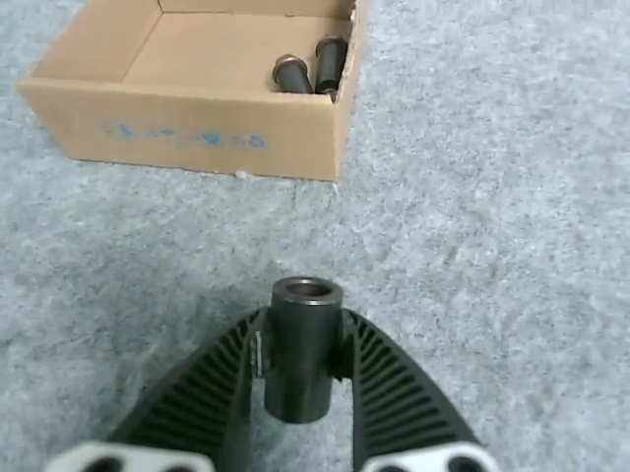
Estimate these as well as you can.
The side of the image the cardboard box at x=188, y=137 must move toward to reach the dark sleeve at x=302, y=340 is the right.
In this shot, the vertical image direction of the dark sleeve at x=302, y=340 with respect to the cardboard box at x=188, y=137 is down.
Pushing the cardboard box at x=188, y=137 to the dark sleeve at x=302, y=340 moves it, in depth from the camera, closer
